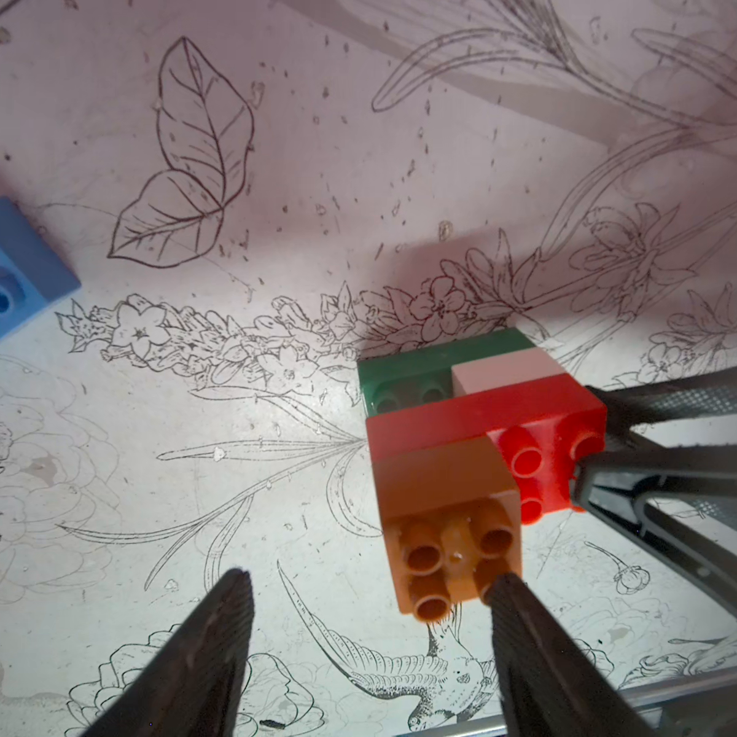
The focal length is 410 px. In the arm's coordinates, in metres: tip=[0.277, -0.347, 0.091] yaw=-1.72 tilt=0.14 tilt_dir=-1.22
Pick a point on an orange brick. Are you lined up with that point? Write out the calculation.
Orange brick: pixel (449, 497)
Going straight down, the gripper lands at: (351, 413)
Error right in the image ≈ 0.018 m
Error up in the image ≈ 0.022 m (as if seen from straight overhead; perspective puts the point's pixel below the landing spot)
Image right, in the arm's axes = (cos(yaw), sin(yaw)) = (cos(-1.72), sin(-1.72)) = (-0.149, -0.989)
Image up, in the arm's axes = (-sin(yaw), cos(yaw)) = (0.989, -0.149)
Move = error right × image right + error up × image up = 0.018 × (-0.149, -0.989) + 0.022 × (0.989, -0.149) = (0.019, -0.021) m
New position = tip + move = (0.277, -0.347) + (0.019, -0.021) = (0.296, -0.368) m
Distance to move = √(0.019² + (-0.021)²) = 0.028 m
Lined up (within 0.02 m)? 0.028 ≥ 0.02, so no
